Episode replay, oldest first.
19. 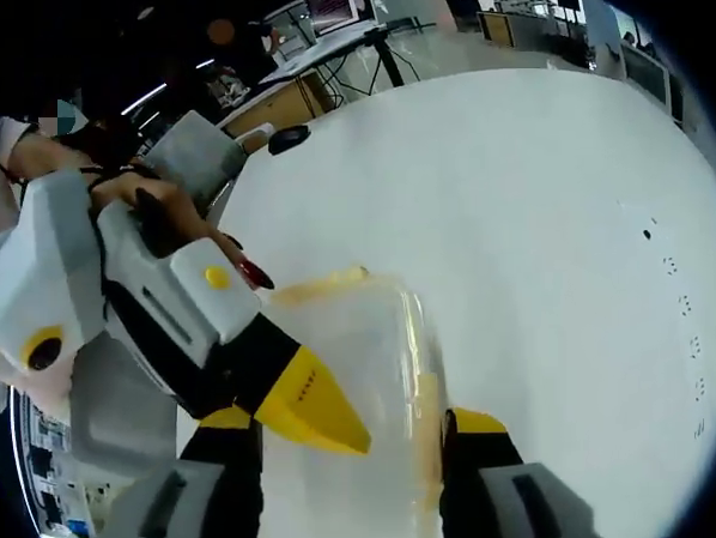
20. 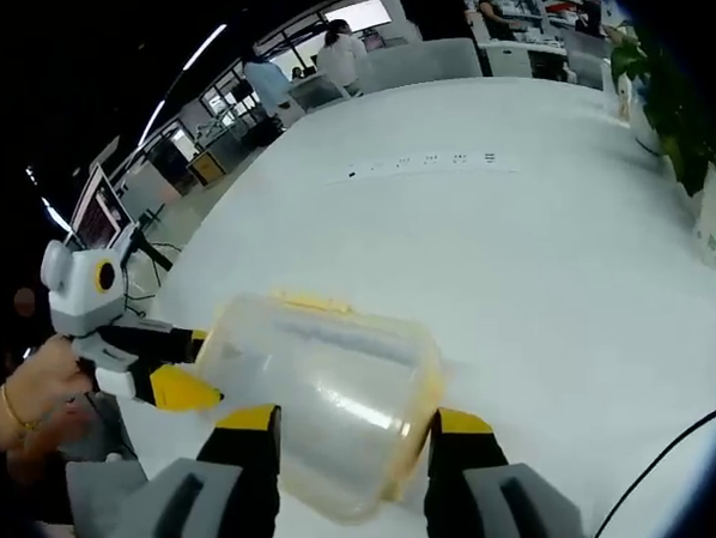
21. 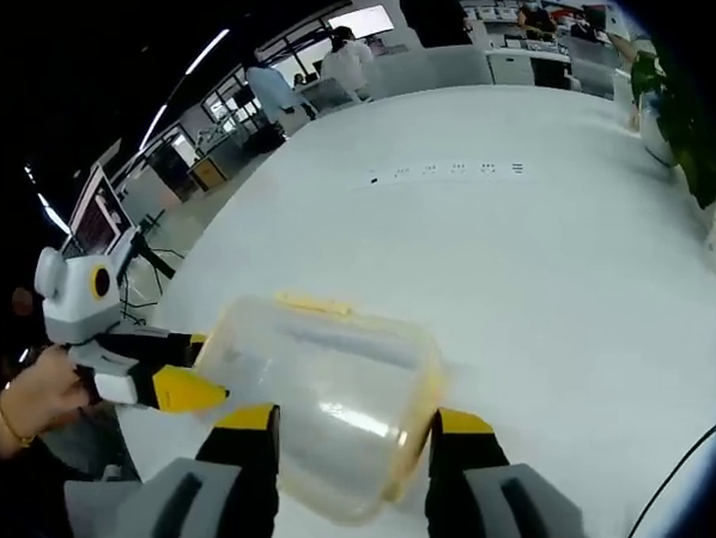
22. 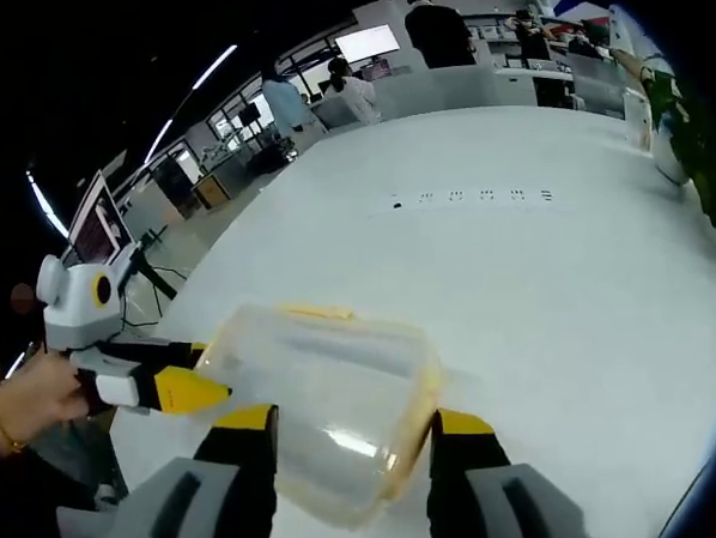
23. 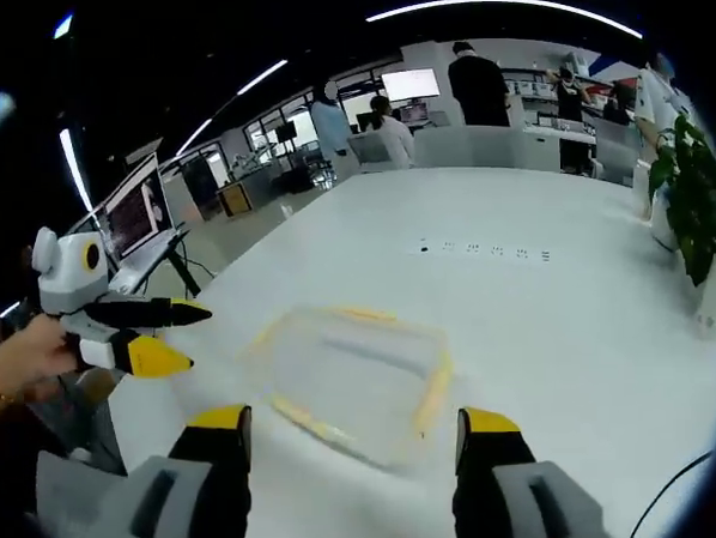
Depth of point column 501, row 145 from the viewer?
about 744 millimetres
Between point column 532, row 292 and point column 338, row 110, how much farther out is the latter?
about 1742 millimetres
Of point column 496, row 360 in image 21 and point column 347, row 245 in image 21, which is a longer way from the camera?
point column 347, row 245 in image 21
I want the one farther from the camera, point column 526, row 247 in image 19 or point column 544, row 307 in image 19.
point column 526, row 247 in image 19
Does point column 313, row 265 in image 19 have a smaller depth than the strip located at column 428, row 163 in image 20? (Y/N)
Y
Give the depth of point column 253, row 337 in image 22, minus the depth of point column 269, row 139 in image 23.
-4451 millimetres
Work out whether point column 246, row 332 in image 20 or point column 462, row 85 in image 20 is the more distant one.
point column 462, row 85 in image 20
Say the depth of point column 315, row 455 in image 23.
about 185 millimetres
